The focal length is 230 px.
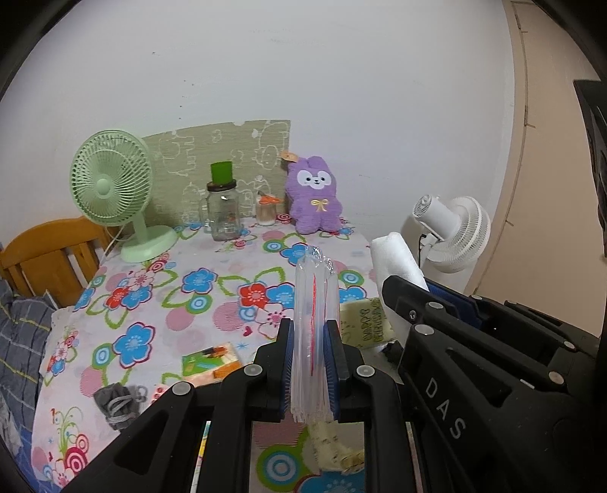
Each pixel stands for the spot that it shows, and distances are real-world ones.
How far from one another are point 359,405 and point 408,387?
18 mm

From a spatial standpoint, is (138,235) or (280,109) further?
(280,109)

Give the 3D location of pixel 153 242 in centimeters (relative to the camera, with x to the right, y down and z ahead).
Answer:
(-38.0, -5.5, 49.0)

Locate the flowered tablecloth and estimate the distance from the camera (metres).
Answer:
(170,288), 0.392 metres

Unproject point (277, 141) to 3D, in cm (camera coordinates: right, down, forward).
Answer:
(-7.8, -33.8, 57.1)

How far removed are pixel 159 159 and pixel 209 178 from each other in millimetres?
163

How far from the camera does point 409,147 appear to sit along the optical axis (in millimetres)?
661

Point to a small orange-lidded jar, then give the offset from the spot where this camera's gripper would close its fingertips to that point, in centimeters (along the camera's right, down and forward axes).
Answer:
(267,210), offset (-10.0, -17.7, 46.0)

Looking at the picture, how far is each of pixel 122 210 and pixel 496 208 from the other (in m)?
1.43

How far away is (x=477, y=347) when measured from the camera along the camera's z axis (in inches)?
2.42

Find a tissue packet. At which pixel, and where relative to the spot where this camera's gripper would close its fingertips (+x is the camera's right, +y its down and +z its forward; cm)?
(211,362), offset (-10.9, 7.7, 10.7)

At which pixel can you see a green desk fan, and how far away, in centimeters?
[113,189], 32.0 centimeters

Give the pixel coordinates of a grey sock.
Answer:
[117, 401]

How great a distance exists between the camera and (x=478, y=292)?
1043mm

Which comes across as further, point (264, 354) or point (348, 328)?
point (348, 328)

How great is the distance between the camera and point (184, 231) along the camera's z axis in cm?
58.5

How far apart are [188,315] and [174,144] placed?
1.521 feet

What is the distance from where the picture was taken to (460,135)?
0.66 metres

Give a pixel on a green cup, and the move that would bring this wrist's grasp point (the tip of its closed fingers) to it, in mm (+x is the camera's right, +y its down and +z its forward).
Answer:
[222, 172], offset (-185, -239, 334)

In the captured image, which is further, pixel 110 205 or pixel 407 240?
pixel 407 240

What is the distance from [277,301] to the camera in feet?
1.25

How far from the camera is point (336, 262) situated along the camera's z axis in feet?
1.57

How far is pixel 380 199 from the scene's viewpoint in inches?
29.52
